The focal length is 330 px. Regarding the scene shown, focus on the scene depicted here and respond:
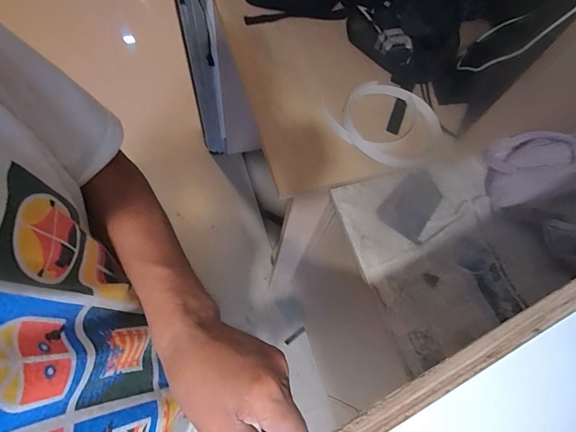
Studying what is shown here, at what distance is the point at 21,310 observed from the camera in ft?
0.623

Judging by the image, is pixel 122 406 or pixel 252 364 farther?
pixel 122 406

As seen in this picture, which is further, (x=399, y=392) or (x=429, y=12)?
(x=429, y=12)

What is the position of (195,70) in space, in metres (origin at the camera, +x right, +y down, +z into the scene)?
(-0.318, -0.499, 1.122)

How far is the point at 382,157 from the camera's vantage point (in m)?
0.582

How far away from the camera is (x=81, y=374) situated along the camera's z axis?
0.222 meters

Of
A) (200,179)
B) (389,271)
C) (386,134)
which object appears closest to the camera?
(389,271)

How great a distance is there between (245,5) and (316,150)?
1.273 feet

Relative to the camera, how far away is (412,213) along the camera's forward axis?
556 millimetres

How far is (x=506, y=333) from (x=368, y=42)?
61.6cm

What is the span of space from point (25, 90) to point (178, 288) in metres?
0.183

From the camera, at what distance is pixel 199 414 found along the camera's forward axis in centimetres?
22.2

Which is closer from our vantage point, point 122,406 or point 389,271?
point 122,406

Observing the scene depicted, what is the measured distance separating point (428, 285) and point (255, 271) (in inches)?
37.44

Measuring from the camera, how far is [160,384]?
309mm

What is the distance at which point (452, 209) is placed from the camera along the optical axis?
56.1cm

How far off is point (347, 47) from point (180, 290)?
0.626 m

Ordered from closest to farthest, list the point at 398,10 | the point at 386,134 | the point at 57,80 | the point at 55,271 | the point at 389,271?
the point at 55,271, the point at 57,80, the point at 389,271, the point at 386,134, the point at 398,10

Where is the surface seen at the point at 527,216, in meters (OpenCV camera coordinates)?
(0.392, 0.000, 0.534)

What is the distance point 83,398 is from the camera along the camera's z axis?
0.231 meters

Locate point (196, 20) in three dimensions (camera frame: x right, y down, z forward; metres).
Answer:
(-0.259, -0.553, 0.924)

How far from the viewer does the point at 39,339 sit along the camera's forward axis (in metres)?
0.205

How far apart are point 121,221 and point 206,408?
17.7 cm
